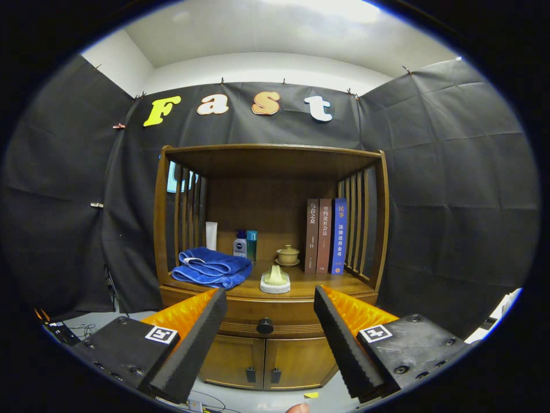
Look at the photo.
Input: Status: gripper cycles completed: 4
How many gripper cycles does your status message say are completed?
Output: The status message says 4 gripper cycles are completed.
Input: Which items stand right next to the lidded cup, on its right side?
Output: The upright books
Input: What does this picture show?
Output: It shows a wide-angle view of my gripper in front of a wooden cabinet with a towel, toiletries, a lidded cup and books on its shelf.
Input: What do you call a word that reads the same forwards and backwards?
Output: A word that reads the same in both directions is called a palindrome.
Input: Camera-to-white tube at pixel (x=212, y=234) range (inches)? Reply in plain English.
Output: The white tube at pixel (x=212, y=234) has a depth from the camera of 25.7 inches.
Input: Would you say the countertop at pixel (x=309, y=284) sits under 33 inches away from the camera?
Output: Yes.
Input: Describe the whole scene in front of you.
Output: A wooden cabinet with an open shelf stands against dark cloth hangings, and colourful letters are fixed to the cloth above it. The shelf holds a folded blue towel, some toiletries, a lidded cup, a small dish and a few upright books. My two gripper fingers, with orange parts and black-and-white markers, reach in from the bottom of the view.
